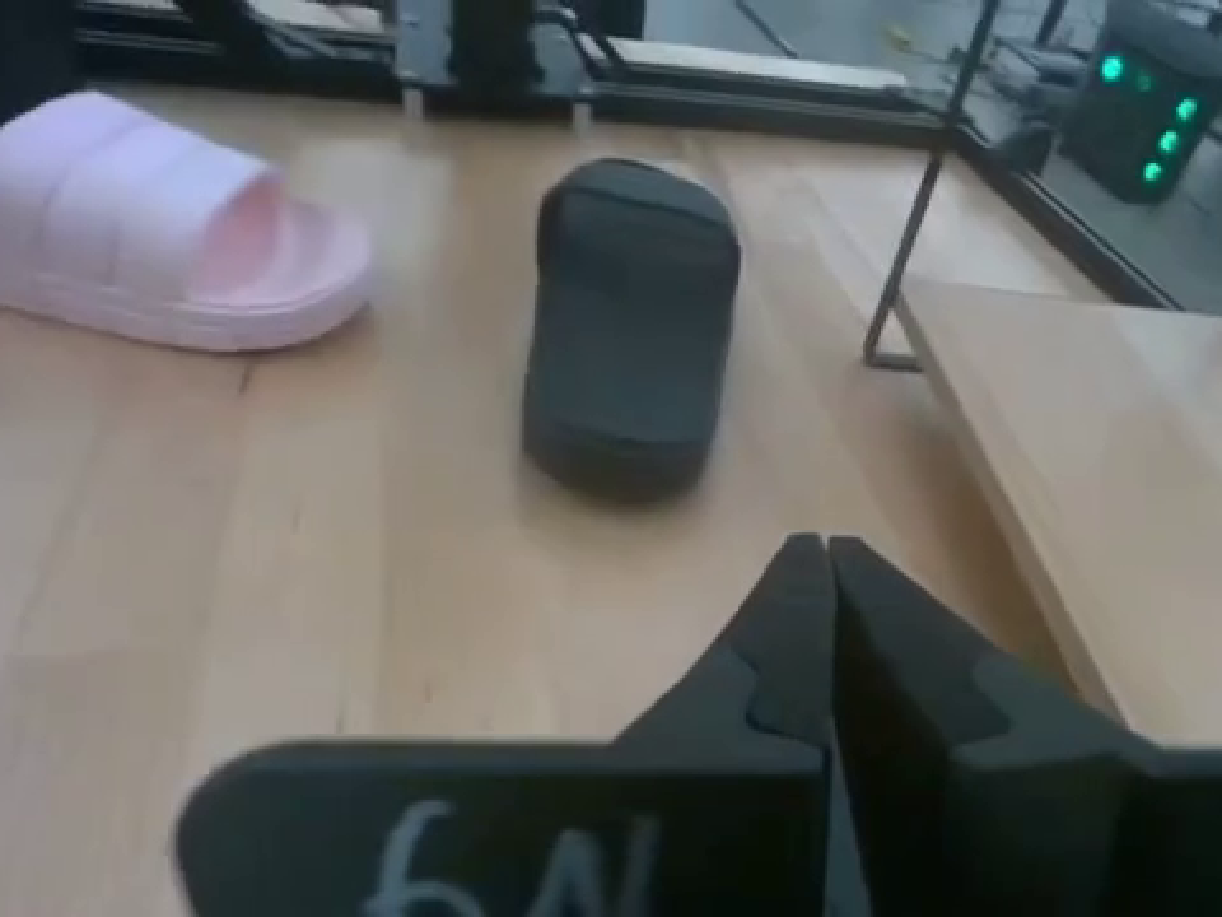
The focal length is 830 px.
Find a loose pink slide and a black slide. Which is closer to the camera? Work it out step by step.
Loose pink slide: pixel (143, 217), depth ≈ 30.2 cm
Black slide: pixel (630, 355), depth ≈ 33.4 cm
Compare the depths: 30.2 < 33.4
Closer: loose pink slide
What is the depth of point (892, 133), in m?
0.660
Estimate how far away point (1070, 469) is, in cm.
30.9
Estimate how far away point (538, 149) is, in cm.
52.9
